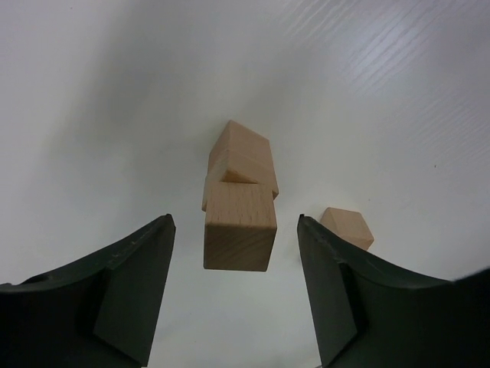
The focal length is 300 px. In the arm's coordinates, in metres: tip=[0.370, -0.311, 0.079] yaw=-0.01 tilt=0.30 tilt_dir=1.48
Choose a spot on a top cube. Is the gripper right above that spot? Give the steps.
Top cube: pixel (240, 224)
Where the gripper would land: (234, 221)
Error right in the image ≈ 0.003 m
Error up in the image ≈ 0.017 m
Image right, in the arm's axes = (cos(yaw), sin(yaw)) = (cos(-0.01), sin(-0.01)) = (1.000, -0.010)
Image up, in the arm's axes = (-sin(yaw), cos(yaw)) = (0.010, 1.000)
Move = error right × image right + error up × image up = 0.003 × (1.000, -0.010) + 0.017 × (0.010, 1.000) = (0.003, 0.017) m
New position = tip + move = (0.370, -0.311) + (0.003, 0.017) = (0.373, -0.294) m
Length of the move = √(0.003² + 0.017²) = 0.017 m
Lined up (within 0.02 m)? 0.017 < 0.02, so yes
